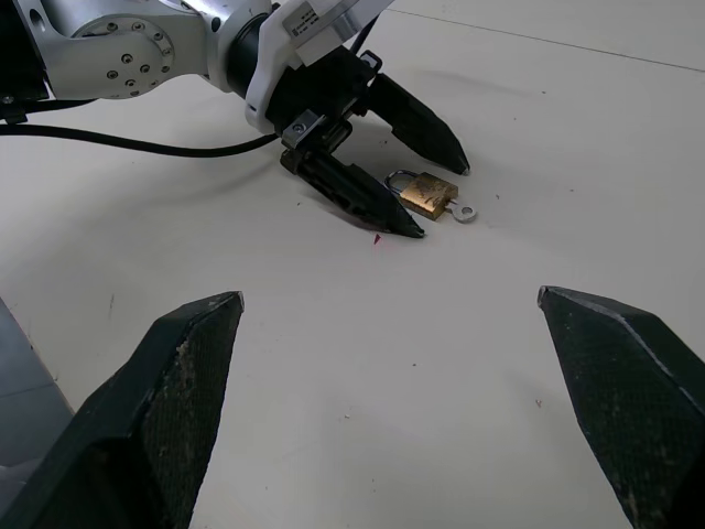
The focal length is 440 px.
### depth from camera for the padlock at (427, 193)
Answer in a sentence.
The padlock at (427, 193) appears at a camera distance of 23.9 centimetres.

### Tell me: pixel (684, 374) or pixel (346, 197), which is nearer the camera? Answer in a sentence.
Between pixel (346, 197) and pixel (684, 374), the nearer to the camera turns out to be pixel (684, 374).

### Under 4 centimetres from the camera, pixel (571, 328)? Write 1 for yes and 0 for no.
0

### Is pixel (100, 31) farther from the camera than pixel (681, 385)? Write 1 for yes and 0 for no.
1

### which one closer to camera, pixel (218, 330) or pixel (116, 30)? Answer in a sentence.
Of pixel (116, 30) and pixel (218, 330), the one nearer the lens is pixel (218, 330).

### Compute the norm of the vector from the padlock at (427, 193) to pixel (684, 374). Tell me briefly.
Straight-line distance, the padlock at (427, 193) to pixel (684, 374): 18.5 centimetres.

